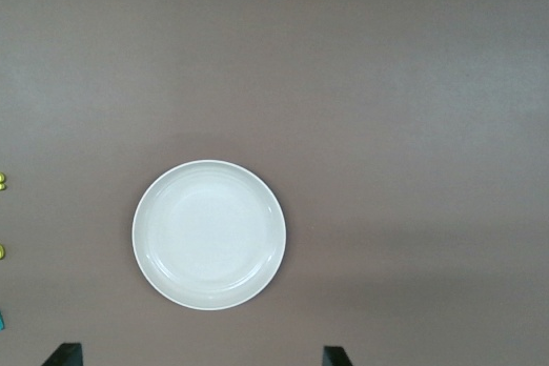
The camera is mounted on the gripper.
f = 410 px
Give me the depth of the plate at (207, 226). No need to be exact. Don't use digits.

fifty-four centimetres

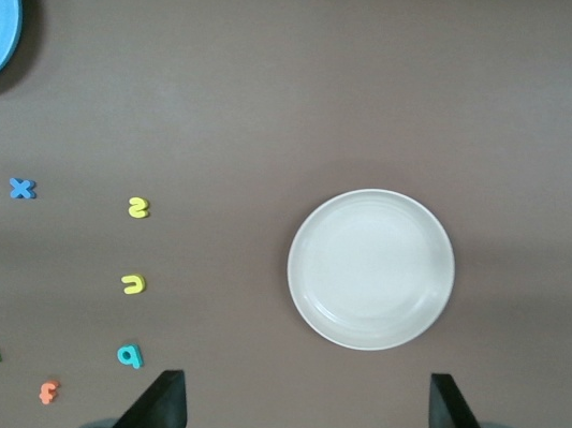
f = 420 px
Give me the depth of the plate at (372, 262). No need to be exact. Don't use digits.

fifty-one centimetres

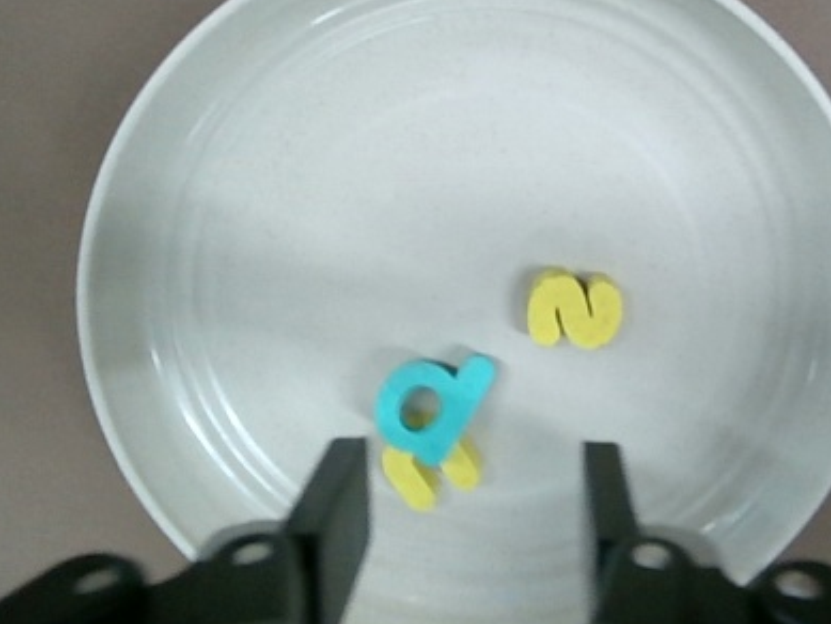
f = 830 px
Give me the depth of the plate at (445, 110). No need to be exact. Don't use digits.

twenty-one centimetres

